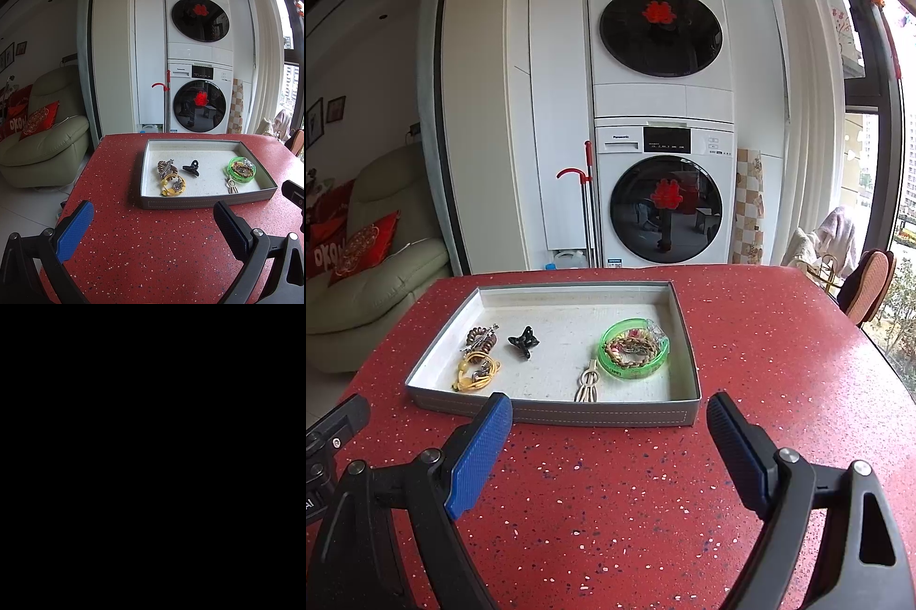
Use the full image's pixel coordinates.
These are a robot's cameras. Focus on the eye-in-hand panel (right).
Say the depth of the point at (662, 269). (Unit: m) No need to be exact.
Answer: 0.52m.
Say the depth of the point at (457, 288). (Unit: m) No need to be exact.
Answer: 0.50m.
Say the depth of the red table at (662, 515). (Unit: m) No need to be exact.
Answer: 0.17m.
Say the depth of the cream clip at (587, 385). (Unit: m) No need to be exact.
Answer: 0.27m.
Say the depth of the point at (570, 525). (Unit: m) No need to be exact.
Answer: 0.16m.
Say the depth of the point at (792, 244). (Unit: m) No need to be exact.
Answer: 0.79m.
